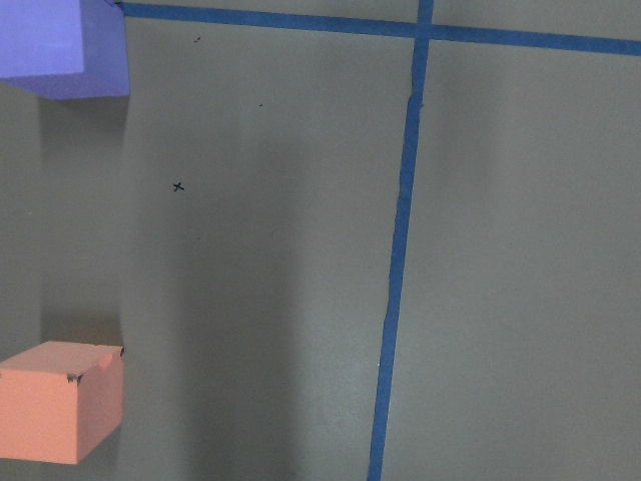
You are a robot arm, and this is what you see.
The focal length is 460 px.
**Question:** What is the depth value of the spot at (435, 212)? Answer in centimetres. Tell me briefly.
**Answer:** The spot at (435, 212) sits 33.5 cm from the camera.

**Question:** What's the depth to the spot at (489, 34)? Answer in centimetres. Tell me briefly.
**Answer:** The spot at (489, 34) appears at a camera distance of 32.4 cm.

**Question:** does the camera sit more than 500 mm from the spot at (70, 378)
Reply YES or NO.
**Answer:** NO.

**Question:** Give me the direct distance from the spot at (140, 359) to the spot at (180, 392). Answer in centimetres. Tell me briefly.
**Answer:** The real-world distance between the spot at (140, 359) and the spot at (180, 392) is approximately 4.0 cm.

